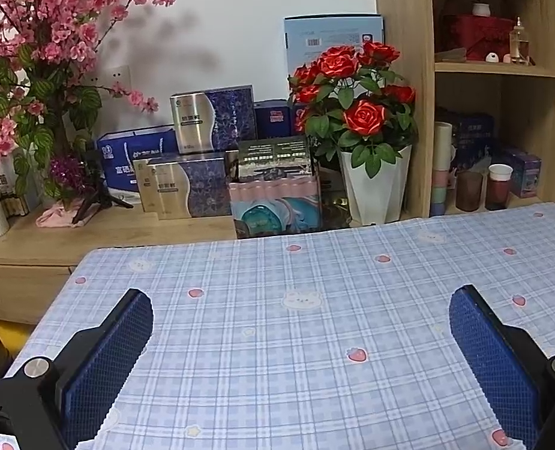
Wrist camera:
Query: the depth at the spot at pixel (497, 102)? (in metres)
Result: The spot at pixel (497, 102) sits about 0.996 m away.
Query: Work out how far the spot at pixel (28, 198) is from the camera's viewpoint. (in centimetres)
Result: Roughly 110.9 cm.
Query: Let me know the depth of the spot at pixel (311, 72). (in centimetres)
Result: Maybe 74.2 cm.
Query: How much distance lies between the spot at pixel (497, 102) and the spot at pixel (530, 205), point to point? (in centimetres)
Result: approx 40.1 cm
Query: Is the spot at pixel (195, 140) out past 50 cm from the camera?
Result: yes
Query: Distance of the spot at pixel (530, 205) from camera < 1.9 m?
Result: yes
